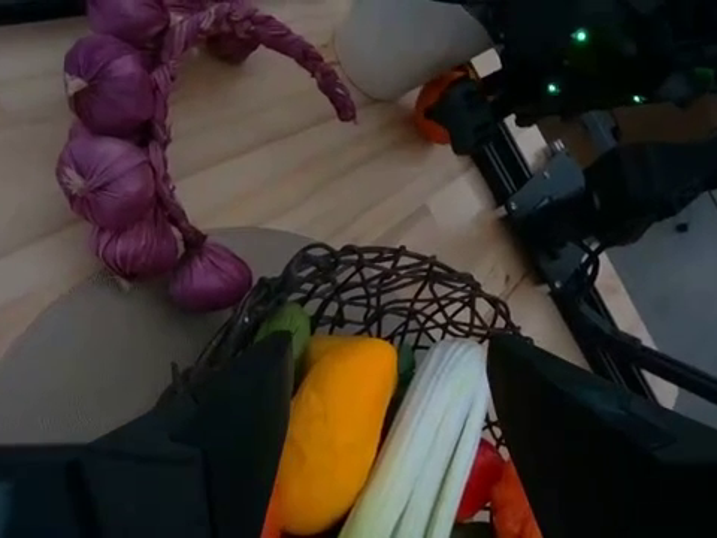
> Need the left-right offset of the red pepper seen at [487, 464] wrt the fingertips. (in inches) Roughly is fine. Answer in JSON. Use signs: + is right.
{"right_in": 3}
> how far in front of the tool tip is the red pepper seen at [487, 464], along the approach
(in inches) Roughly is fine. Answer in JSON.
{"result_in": 7}
